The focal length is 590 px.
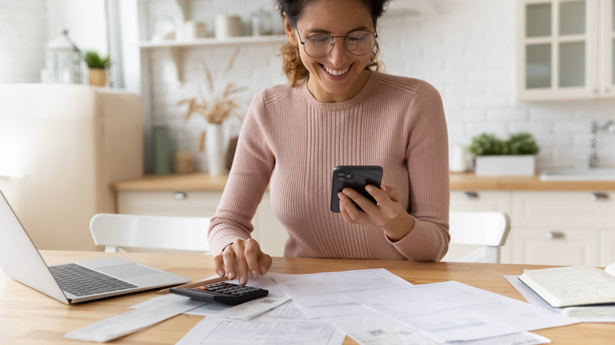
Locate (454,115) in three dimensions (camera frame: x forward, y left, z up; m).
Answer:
(3.49, -0.87, 0.34)

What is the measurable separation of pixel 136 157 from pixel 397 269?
2663 millimetres

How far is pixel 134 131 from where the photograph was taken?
3621mm

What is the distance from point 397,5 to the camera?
3.29m

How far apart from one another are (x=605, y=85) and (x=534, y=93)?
0.34 m

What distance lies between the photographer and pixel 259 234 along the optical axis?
10.4ft

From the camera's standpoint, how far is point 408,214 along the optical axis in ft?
4.42

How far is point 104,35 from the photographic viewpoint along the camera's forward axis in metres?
3.81

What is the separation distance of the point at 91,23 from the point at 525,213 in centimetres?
285

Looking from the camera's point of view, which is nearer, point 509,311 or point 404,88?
point 509,311

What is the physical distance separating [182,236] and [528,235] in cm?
179

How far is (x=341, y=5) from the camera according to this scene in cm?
141

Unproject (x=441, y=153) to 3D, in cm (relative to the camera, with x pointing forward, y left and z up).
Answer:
(151, -34, 5)

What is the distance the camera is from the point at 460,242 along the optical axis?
5.49 feet

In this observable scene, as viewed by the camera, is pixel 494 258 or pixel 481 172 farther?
pixel 481 172

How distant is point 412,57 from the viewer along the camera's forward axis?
11.5ft

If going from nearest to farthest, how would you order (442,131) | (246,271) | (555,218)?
(246,271), (442,131), (555,218)

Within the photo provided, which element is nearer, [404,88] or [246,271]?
[246,271]

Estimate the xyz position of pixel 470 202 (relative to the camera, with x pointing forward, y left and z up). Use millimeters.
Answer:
(2914, -800, -145)

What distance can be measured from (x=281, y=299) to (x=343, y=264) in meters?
0.31

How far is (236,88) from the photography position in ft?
12.5

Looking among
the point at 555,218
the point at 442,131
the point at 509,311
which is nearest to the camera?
the point at 509,311

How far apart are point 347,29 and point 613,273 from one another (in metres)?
0.78
